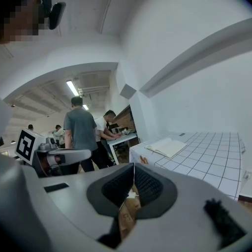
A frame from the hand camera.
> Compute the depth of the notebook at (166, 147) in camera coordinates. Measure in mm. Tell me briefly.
In camera coordinates, the notebook at (166, 147) has a depth of 526 millimeters.
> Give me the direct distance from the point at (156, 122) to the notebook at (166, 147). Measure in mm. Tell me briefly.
The real-world distance between the point at (156, 122) and the notebook at (166, 147) is approximately 677 millimeters.
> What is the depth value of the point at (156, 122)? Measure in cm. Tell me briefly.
The estimated depth of the point at (156, 122) from the camera is 114.0 centimeters.
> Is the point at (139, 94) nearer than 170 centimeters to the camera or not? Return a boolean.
true
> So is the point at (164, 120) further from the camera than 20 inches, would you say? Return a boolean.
true
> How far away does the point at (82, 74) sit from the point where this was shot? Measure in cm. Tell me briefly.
The point at (82, 74) sits 227.3 centimeters from the camera.
